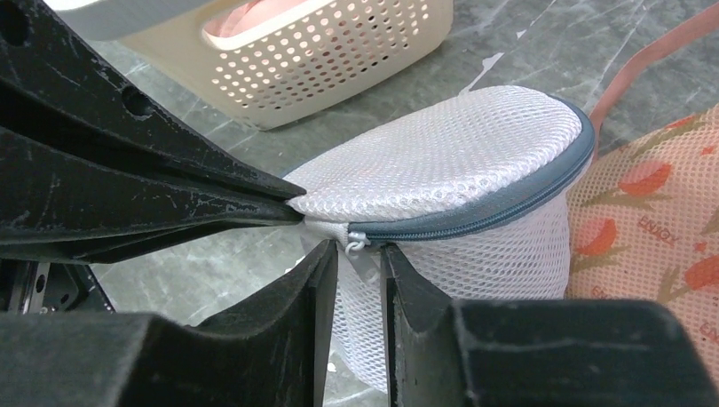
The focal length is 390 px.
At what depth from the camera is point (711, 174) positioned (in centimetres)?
20.3

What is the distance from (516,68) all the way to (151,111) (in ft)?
1.03

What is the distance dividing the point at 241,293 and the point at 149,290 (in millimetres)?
102

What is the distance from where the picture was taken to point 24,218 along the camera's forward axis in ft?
0.25

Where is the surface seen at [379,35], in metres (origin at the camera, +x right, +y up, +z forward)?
(0.016, 0.130, 0.296)

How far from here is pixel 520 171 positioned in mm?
135

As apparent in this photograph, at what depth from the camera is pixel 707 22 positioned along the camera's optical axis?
0.25m

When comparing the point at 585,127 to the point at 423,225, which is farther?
the point at 585,127

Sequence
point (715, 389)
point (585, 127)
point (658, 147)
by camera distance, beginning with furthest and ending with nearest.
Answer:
point (658, 147) > point (585, 127) > point (715, 389)

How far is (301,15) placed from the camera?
245 mm

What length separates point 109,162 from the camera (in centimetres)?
10.1

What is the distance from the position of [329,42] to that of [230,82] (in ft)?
0.26

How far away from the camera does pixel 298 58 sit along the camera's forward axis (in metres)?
0.29

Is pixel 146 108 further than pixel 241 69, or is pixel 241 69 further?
pixel 241 69

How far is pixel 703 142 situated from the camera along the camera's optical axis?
0.21 m

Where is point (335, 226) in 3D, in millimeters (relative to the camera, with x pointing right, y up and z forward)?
(-9, -8, 143)

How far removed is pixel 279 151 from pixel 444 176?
262mm

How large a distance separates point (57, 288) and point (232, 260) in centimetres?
19.3

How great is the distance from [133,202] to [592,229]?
0.862ft

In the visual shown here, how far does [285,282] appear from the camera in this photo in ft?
0.33

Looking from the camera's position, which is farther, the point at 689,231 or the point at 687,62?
the point at 687,62

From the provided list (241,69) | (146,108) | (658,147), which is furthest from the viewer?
(241,69)

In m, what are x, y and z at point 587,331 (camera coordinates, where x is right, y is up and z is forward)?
(0.019, -0.011, 0.031)
